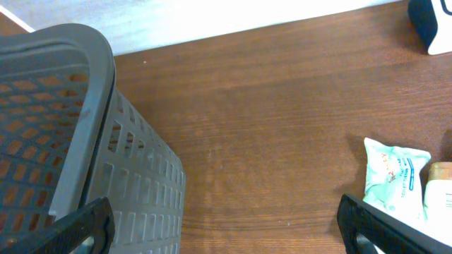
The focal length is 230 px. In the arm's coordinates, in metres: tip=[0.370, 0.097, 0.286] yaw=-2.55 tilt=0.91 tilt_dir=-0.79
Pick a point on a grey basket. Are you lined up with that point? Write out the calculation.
Grey basket: pixel (83, 152)
Spot straight below the gripper: (270, 225)
Gap right in the picture ≈ -0.092 m
Gap up in the picture ≈ 0.035 m
Picture right, in the arm's axes = (cos(yaw), sin(yaw)) = (cos(-2.55), sin(-2.55)) = (-0.830, -0.558)
Picture up, in the arm's axes = (-sin(yaw), cos(yaw)) = (0.558, -0.830)
Move = gap right × picture right + gap up × picture up = -0.092 × (-0.830, -0.558) + 0.035 × (0.558, -0.830) = (0.096, 0.022) m
Target = tip + move = (0.370, 0.097) + (0.096, 0.022) = (0.466, 0.119) m
Length of the move = √(0.096² + 0.022²) = 0.098 m
Lined up (within 0.02 m)? 0.098 ≥ 0.02, so no
